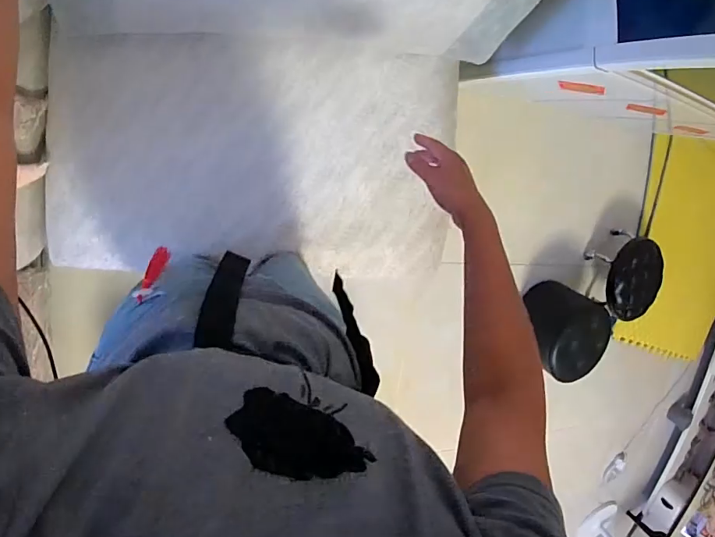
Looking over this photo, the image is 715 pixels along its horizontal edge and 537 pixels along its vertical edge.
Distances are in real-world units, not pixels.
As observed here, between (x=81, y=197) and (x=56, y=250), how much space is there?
14.7 cm

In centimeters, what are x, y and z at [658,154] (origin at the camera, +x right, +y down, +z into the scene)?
(128.6, -41.9, 166.7)

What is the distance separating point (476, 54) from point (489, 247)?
57.2 cm

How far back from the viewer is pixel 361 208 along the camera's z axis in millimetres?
1001

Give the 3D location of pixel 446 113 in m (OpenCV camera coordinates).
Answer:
(0.210, -0.339, 1.026)

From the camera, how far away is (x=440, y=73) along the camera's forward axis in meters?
0.975

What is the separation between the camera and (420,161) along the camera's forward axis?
613mm

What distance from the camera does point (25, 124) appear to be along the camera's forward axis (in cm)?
74.2

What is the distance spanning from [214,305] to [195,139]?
53.1 cm

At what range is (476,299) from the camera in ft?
1.741

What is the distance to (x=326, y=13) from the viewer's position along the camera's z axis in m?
0.734

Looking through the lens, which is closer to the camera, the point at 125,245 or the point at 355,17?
the point at 355,17

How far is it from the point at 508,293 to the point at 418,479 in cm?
26.7

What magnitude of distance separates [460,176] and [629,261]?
1.365m

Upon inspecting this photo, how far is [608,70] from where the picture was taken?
80.1cm

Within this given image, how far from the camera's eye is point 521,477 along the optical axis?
332 millimetres

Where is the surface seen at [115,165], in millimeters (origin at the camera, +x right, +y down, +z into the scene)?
(-465, -198, 823)

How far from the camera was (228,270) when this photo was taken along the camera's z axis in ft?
1.669

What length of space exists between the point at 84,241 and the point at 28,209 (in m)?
0.143
